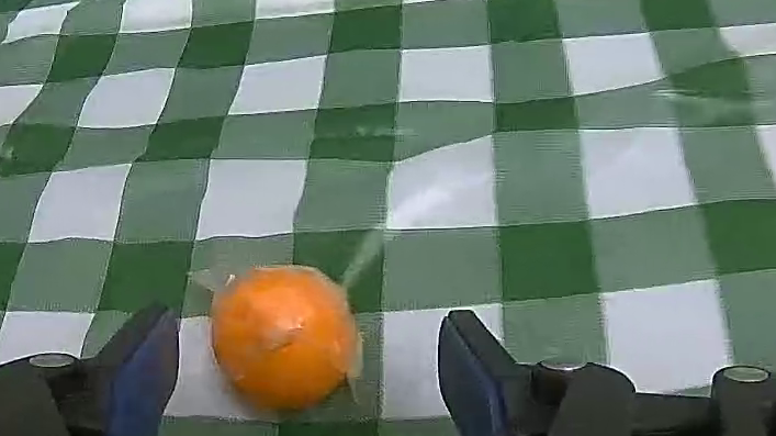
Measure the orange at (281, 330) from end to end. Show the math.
True span ≈ 3.7 cm
Edges: (261, 268), (307, 407)
Apparent span = √((307 - 261)² + (407 - 268)²) = 146 px
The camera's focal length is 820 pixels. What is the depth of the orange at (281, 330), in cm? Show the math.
Distance from the camera = focal length · true span / apparent span = 820 · 3.7 / 146 = 20.8 cm
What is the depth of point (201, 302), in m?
0.240
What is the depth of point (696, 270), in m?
0.208
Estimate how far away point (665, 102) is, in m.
0.255
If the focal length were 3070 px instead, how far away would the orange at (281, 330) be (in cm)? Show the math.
Distance from the camera = focal length · true span / apparent span = 3070 · 3.7 / 146 = 77.8 cm
